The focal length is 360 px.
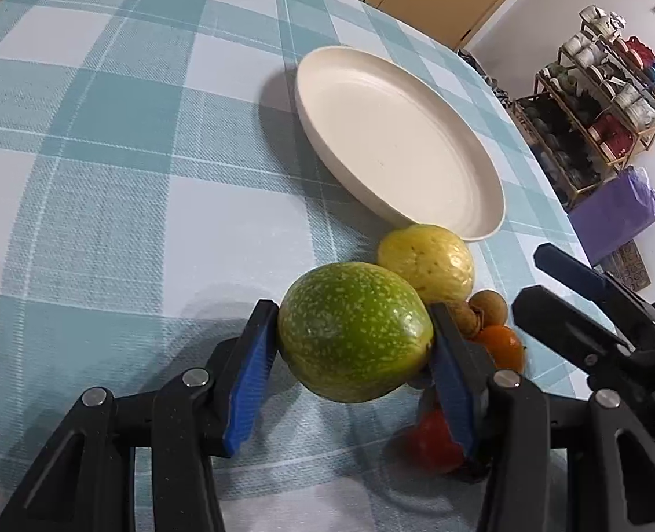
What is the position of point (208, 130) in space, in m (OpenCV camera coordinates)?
(-0.080, -0.087, 0.214)

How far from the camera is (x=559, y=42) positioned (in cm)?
171.2

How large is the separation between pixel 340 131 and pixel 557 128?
2057 millimetres

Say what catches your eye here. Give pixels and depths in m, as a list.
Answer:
- yellow fruit (426, 257): 0.178 m
- shoe rack (610, 103): 1.280 m
- empty cream plate (396, 138): 0.308 m
- green speckled fruit (354, 332): 0.098 m

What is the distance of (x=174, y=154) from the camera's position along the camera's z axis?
0.19 m

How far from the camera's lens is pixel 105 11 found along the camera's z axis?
206 mm

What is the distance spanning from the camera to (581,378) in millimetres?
307

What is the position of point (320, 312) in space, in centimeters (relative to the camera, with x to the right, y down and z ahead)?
(-0.2, 1.4, 10.2)

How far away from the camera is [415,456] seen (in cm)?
18.0

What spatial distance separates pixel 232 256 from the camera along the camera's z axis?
0.18 metres

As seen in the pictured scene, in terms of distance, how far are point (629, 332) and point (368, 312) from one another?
172 mm

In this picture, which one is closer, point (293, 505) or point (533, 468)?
point (533, 468)

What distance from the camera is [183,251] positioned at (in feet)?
0.56

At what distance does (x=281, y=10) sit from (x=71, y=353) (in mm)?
417

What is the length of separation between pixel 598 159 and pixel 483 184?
1866mm

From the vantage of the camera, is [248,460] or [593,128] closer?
[248,460]

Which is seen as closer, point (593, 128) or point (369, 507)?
point (369, 507)

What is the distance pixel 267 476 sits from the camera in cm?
14.1
